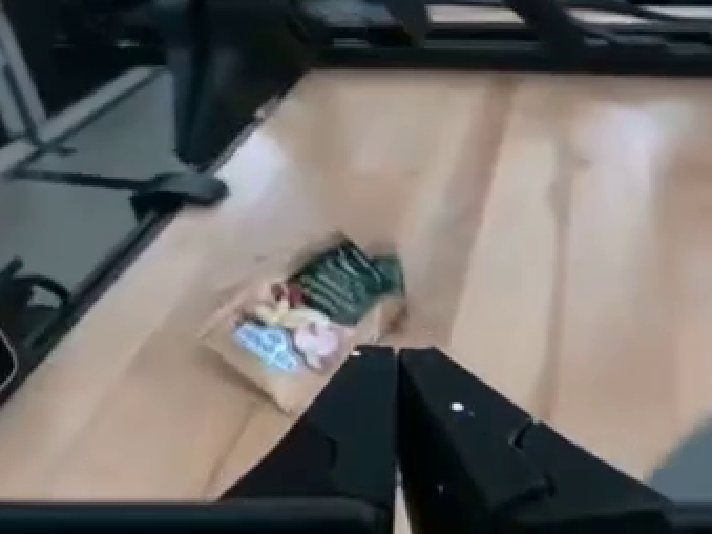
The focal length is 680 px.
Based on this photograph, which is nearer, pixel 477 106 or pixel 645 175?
pixel 645 175

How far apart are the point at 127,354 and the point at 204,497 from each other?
9.5 centimetres

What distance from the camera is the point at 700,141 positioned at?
0.45 m

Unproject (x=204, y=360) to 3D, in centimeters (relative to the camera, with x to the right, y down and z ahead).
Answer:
(-7.1, 4.3, 31.5)

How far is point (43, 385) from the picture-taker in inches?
12.09

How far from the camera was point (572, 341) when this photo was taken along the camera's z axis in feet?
1.02

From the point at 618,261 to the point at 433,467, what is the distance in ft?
0.99

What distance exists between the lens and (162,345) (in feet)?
1.07

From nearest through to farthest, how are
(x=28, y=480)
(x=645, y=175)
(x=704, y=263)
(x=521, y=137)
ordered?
(x=28, y=480), (x=704, y=263), (x=645, y=175), (x=521, y=137)

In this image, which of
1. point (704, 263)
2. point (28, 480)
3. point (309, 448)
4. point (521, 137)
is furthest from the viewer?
point (521, 137)

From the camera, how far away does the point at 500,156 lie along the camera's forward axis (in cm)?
45.5

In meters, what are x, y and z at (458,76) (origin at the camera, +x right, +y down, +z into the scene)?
(0.086, -0.160, 0.573)

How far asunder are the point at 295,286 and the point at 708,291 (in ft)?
0.65

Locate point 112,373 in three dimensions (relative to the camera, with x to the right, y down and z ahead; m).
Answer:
(-0.113, 0.049, 0.312)

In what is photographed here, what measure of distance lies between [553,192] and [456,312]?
12.6 cm

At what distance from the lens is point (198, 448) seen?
0.27 metres

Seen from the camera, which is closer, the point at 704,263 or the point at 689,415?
the point at 689,415

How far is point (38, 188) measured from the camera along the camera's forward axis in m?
2.43

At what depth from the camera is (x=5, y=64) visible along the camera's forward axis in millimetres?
2471

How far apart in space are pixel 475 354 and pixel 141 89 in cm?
316.3

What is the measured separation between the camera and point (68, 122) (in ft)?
9.18

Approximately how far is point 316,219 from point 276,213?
0.03 meters
